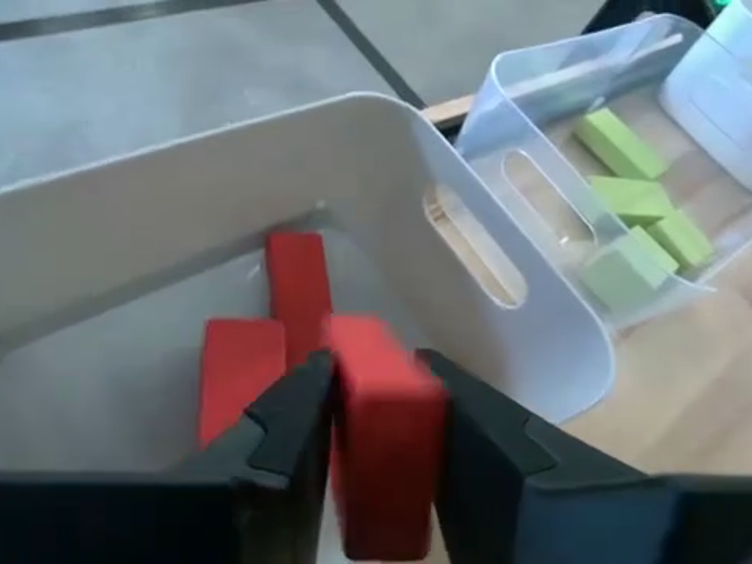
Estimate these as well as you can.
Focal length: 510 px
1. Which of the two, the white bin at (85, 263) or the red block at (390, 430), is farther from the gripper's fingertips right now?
the white bin
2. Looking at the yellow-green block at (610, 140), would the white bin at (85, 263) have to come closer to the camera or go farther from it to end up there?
farther
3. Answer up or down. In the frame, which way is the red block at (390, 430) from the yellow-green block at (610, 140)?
down
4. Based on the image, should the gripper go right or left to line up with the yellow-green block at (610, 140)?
right
